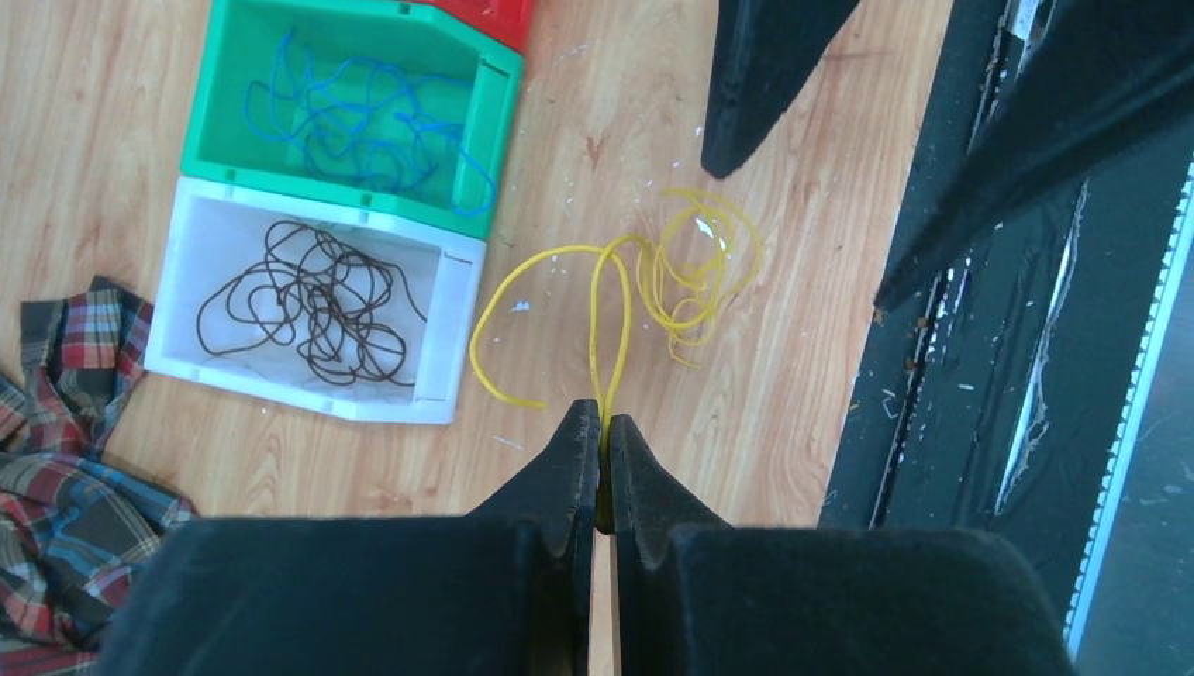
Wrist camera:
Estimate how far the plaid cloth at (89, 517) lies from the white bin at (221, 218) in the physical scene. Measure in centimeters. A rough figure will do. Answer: 23 cm
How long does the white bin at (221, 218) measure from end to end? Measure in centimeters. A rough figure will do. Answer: 19 cm
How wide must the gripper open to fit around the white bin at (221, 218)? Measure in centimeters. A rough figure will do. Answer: 12 cm
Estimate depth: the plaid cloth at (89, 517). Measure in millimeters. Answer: 417 mm
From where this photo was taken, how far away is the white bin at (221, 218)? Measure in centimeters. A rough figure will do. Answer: 38 cm
